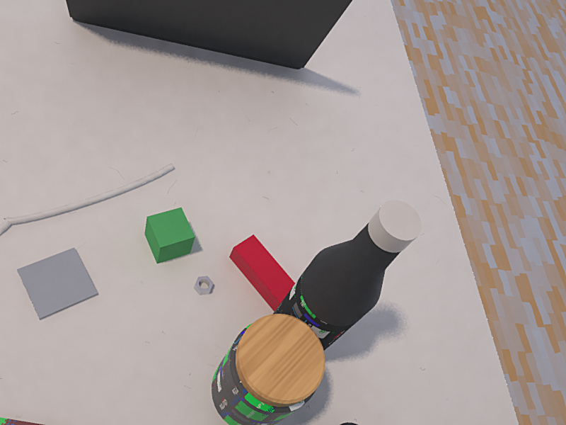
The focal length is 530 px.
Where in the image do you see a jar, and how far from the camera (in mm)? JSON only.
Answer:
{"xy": [268, 371], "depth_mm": 388}

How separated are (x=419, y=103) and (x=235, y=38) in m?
0.285

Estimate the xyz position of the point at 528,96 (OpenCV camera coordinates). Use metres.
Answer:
(0.975, -0.460, 2.100)

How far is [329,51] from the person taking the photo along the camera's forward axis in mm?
772

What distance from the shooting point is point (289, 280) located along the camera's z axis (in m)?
0.530

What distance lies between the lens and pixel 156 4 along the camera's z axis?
605mm

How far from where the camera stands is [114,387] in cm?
45.5

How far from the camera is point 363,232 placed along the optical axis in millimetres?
358

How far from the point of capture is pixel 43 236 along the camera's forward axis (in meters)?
0.507

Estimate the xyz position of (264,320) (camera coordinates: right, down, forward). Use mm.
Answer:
(-14, 83, 408)

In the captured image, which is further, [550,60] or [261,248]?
[550,60]

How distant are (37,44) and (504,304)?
1.378 m

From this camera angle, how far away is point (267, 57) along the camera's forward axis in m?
0.705

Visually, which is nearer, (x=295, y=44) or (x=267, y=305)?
(x=267, y=305)

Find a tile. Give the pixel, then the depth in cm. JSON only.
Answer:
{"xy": [56, 282], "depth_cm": 48.3}

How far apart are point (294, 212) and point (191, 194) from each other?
11.8cm

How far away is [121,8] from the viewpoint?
2.036 ft

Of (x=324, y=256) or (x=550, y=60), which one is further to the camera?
(x=550, y=60)

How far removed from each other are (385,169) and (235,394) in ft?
1.241

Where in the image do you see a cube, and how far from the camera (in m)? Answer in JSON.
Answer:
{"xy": [169, 234], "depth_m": 0.506}
